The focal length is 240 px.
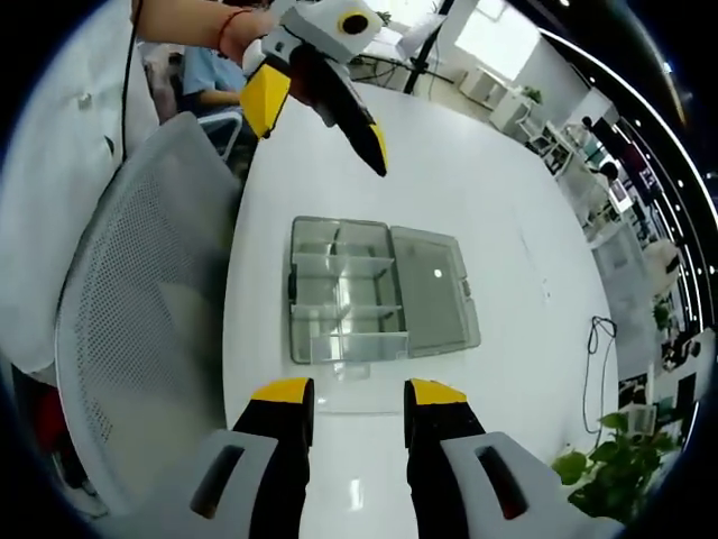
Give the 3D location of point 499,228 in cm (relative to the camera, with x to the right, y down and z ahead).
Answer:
(29.4, -9.7, 43.1)

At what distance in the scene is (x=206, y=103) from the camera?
608 millimetres

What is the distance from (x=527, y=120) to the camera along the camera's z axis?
2172mm

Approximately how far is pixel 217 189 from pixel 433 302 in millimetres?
320

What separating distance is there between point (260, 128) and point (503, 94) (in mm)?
4863

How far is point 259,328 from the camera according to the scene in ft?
0.791

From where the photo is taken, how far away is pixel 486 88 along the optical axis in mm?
2873

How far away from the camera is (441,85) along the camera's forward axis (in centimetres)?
307.0

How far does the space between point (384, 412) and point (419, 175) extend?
0.403 meters

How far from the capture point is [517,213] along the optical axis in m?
0.485

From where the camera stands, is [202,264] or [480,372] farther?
[480,372]

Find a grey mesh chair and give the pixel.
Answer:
(145, 281)

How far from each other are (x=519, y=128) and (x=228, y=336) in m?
4.070

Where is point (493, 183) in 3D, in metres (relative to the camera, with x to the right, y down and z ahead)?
(0.339, -0.232, 0.505)

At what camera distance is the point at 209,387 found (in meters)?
0.200

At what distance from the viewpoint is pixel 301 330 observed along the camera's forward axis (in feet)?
0.827

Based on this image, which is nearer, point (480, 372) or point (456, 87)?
point (480, 372)

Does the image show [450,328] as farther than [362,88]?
No
